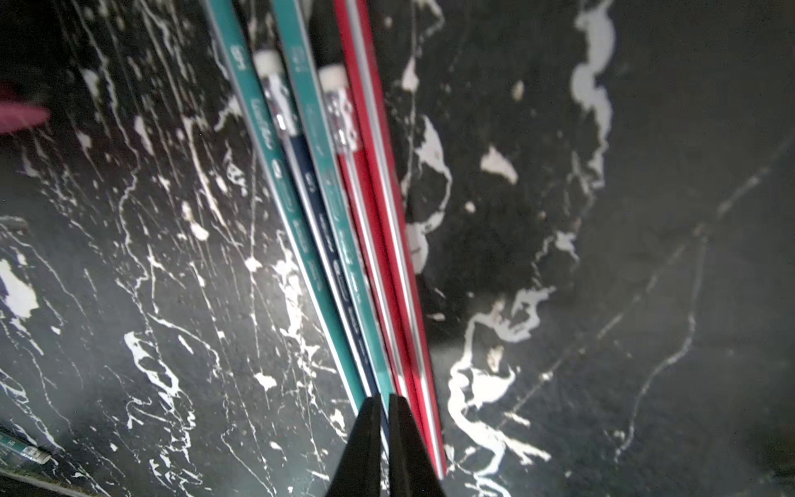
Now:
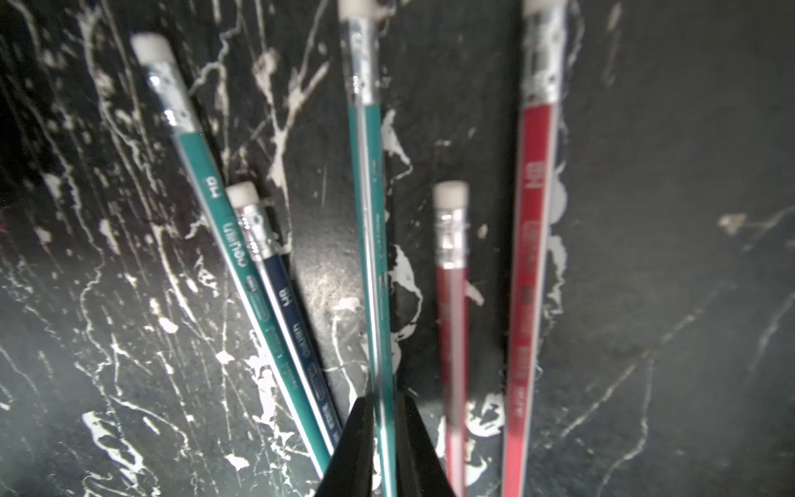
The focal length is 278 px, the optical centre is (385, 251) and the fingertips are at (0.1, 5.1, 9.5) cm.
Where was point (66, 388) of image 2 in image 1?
[109, 307]
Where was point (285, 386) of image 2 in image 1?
[312, 289]
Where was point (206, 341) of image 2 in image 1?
[235, 247]
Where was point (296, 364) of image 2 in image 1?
[323, 260]
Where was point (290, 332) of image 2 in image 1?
[317, 223]
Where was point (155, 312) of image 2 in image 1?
[187, 218]
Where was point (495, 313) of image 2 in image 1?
[527, 192]
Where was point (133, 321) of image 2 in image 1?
[167, 229]
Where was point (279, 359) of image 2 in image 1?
[306, 254]
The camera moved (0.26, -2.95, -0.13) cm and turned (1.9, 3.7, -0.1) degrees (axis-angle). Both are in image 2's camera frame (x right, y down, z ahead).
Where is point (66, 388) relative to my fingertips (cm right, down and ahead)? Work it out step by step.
Match in image 1: (109, 307)
Lens distortion: small, but non-square pixels can throw off triangulation
Estimated depth ≈ 13.0 cm
Right of the camera ≈ -15.0 cm
Down from the camera ≈ 6.0 cm
From the fingertips = (right, down, depth) - fingertips = (-15.0, 6.0, 13.0) - (0.1, 5.1, 9.5) = (-15.1, 0.9, 3.5) cm
Between the fingers? no
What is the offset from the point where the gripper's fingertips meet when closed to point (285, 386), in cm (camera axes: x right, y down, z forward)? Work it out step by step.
Match in image 1: (312, 289)
Lens distortion: small, but non-square pixels can throw off triangulation
Estimated depth ≈ 9.7 cm
Right of the camera ≈ -3.5 cm
Down from the camera ≈ 4.4 cm
From the fingertips = (right, down, depth) - fingertips = (-3.5, 4.4, 9.7) - (0.1, 5.1, 9.5) = (-3.6, -0.7, 0.2) cm
Between the fingers? maybe
